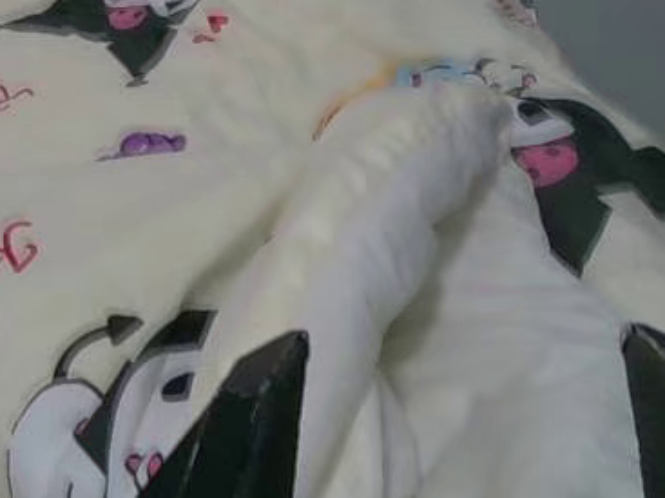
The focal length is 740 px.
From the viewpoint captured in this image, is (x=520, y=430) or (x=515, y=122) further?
(x=515, y=122)

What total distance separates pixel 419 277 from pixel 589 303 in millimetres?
88

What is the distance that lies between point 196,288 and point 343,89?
275mm

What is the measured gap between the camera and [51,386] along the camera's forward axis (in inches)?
13.12

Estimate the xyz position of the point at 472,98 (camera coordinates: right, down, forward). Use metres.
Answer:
(0.073, -0.078, 0.382)

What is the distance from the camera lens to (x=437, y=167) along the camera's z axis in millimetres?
330

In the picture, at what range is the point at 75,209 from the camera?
0.42 meters

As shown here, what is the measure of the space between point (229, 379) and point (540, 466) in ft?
0.52

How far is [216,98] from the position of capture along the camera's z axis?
598 millimetres

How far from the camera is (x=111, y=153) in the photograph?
0.56 metres

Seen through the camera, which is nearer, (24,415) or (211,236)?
(24,415)

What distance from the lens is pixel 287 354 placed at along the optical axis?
0.10 metres

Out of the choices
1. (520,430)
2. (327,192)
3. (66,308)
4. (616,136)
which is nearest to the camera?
(520,430)

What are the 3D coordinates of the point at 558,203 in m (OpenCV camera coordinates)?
(0.131, -0.026, 0.418)

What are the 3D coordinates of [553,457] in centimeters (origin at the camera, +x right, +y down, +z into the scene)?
(7.0, 6.6, 22.7)

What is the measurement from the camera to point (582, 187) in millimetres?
421

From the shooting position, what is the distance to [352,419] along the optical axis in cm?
25.3

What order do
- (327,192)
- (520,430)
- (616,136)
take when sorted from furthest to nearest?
(616,136) → (327,192) → (520,430)

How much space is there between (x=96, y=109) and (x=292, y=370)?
0.54 meters

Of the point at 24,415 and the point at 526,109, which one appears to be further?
the point at 526,109

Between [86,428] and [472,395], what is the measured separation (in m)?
0.16

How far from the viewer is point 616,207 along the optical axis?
16.00 inches

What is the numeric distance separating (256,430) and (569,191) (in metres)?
0.37
